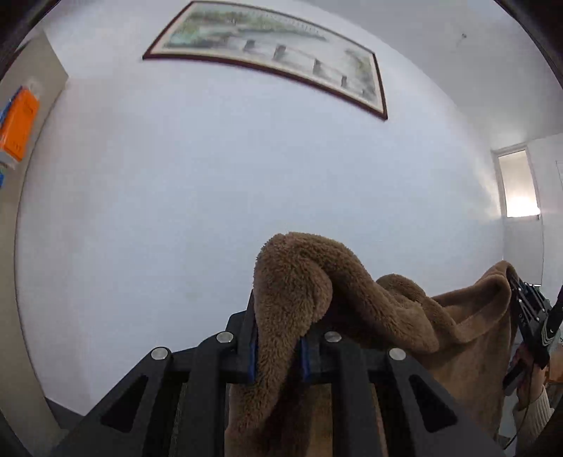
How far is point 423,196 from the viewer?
2.845 ft

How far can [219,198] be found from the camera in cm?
61.2

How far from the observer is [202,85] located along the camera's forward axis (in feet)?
1.988

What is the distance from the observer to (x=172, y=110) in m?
0.574

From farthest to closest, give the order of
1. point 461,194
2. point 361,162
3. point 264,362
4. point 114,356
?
point 461,194 > point 361,162 > point 114,356 > point 264,362

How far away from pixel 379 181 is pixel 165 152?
0.786 metres

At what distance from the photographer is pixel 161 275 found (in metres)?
0.585

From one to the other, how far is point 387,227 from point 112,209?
3.166 feet

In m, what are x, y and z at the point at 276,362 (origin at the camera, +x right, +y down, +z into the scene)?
(0.000, 0.045, 0.069)

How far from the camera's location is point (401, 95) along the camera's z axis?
3.102 ft

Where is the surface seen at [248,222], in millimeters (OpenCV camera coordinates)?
(-85, -48, 632)

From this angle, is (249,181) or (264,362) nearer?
(264,362)

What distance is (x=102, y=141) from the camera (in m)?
0.495

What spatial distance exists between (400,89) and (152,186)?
1.446 meters

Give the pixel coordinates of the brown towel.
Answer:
(295, 281)

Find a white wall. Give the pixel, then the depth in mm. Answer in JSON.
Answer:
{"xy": [211, 193], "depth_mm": 606}

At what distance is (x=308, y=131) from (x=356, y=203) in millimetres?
310

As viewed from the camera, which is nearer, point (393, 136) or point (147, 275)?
point (147, 275)

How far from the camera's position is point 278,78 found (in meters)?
0.693
